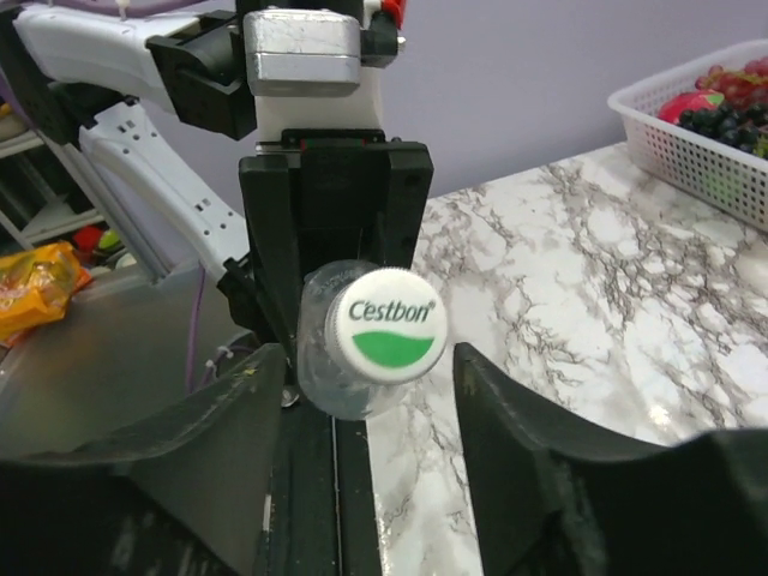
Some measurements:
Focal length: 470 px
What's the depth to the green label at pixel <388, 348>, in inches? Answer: 5.0in
